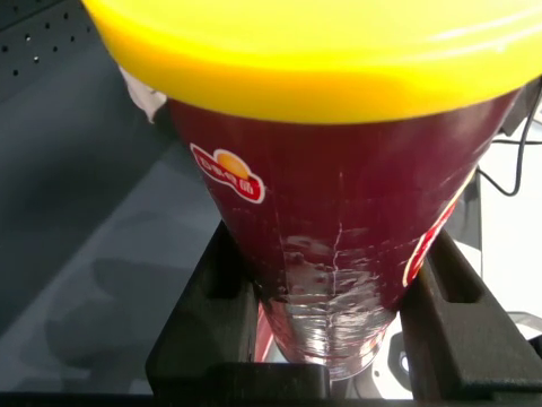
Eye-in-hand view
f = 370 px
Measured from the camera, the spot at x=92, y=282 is 27 cm away.
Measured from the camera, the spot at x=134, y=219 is 30 cm away.
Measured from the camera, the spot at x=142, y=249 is 29 cm away.
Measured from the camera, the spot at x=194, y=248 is 30 cm away.
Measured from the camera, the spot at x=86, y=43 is 40 cm away.
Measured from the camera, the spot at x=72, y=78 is 39 cm away.
